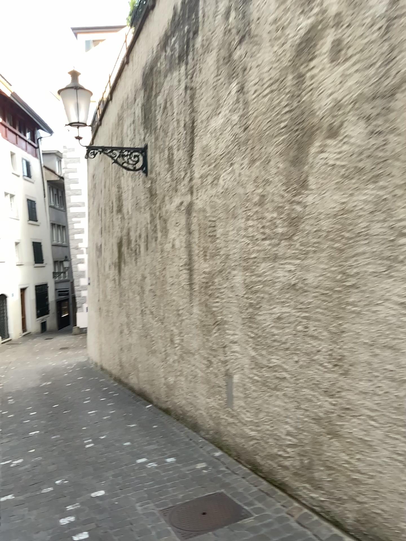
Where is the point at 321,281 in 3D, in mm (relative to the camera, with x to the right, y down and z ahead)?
(689, 95, 2594)

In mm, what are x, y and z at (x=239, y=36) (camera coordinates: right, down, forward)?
(303, -1882, 3697)

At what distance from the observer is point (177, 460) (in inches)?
155

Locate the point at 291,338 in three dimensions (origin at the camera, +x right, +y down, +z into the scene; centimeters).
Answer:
(58, 48, 291)

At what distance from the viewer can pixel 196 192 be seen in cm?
458

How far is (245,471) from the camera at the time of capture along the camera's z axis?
3.57 m

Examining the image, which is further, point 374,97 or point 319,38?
point 319,38

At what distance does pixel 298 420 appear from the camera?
9.39ft

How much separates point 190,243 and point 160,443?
80.6 inches

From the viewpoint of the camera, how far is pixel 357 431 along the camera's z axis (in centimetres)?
233

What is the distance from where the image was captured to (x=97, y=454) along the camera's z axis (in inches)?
172

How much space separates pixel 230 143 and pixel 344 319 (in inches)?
77.7

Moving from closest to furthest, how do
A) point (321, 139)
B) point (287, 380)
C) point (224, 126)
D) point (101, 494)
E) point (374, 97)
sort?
point (374, 97)
point (321, 139)
point (287, 380)
point (101, 494)
point (224, 126)

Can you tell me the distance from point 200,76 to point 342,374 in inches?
132

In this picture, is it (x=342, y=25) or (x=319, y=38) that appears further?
(x=319, y=38)

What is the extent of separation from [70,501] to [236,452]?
1379 millimetres

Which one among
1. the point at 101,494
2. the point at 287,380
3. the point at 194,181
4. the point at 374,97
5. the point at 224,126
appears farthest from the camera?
the point at 194,181

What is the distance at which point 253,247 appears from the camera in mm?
3398

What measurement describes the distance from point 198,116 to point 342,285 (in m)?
2.79

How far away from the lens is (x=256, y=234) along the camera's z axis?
336 centimetres

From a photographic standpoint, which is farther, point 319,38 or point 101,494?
point 101,494

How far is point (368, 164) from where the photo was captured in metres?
2.21

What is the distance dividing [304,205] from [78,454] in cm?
336
